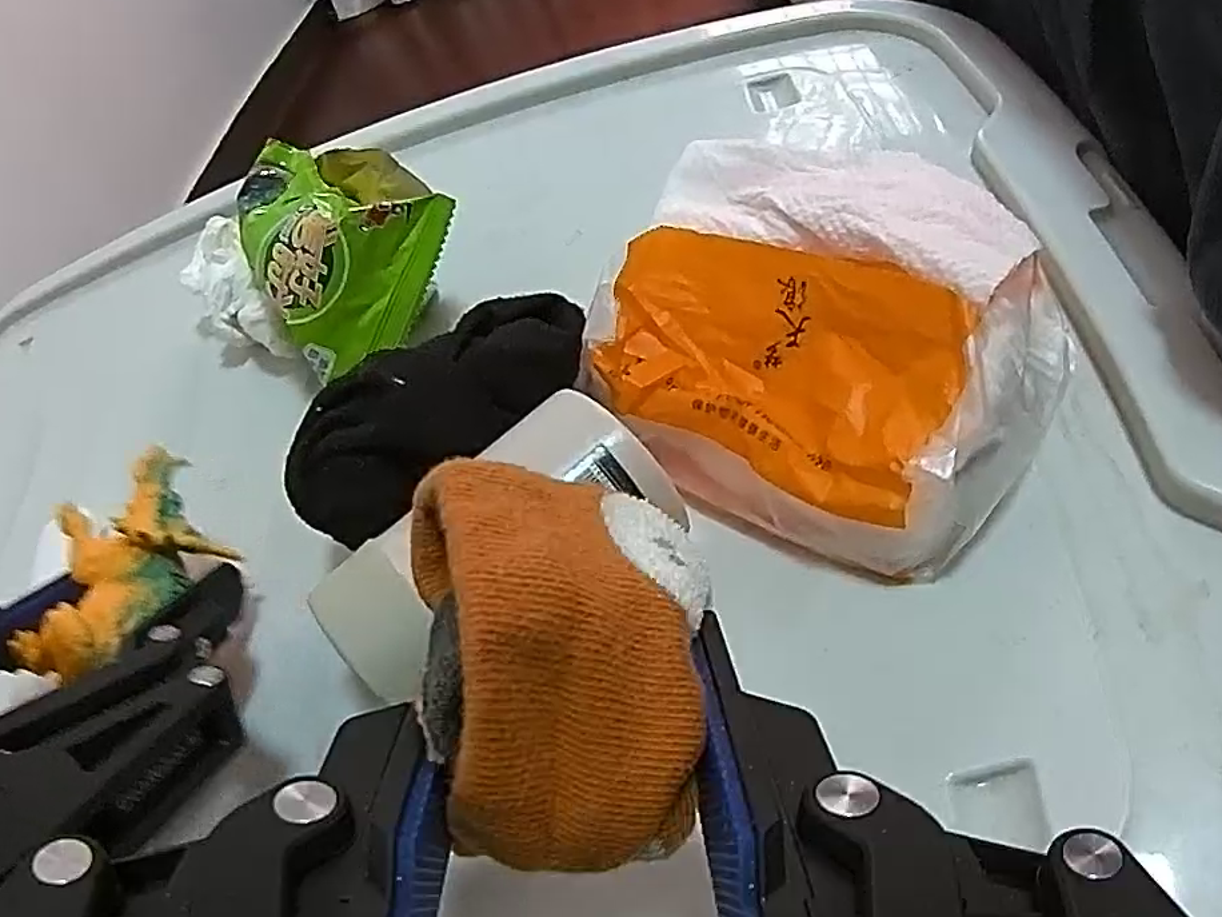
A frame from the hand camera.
Q1. The green snack wrapper would fall on which page of a book spread, left or right, if the image is printed as-is?
A1. left

Q2. If this photo were cut into a left photo and a right photo, which one, right or left, would the green snack wrapper mostly fit into?
A2. left

